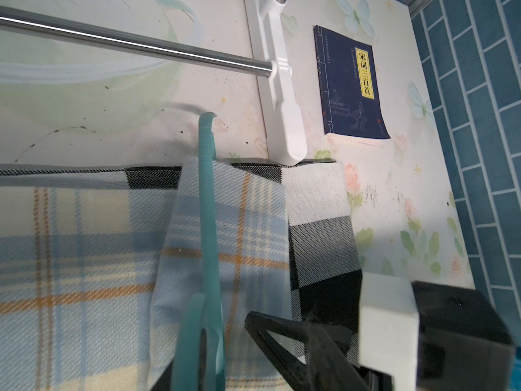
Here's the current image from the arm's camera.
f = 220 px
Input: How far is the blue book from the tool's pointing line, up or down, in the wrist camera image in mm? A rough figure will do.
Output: up: 37 mm
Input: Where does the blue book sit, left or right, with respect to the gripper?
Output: right
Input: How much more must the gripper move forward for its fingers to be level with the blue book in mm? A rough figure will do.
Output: 343 mm
